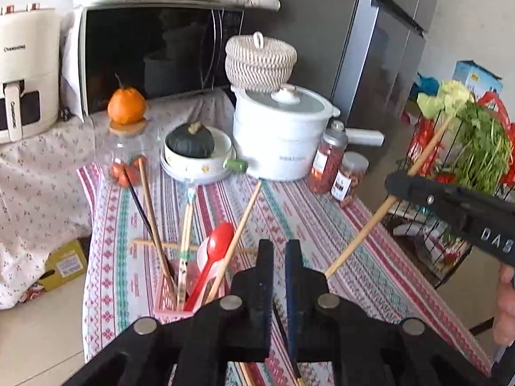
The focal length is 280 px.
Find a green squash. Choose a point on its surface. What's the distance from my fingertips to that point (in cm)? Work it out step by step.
Where the fingertips would meet: at (278, 250), depth ≈ 13.1 cm
Green squash: at (190, 140), depth ≈ 54.1 cm
Forward = object depth - fingertip depth = 54.1 - 13.1 = 41.0 cm
Right of the fingertips ≈ -18.1 cm
Down from the fingertips ≈ -11.4 cm
Total distance = √(forward² + right² + down²) = √(41.0² + (-18.1)² + (-11.4)²) = 46.2 cm
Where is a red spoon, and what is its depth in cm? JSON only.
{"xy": [222, 235], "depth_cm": 27.2}
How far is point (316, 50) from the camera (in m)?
0.779
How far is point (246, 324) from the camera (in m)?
0.072
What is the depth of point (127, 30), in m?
0.465
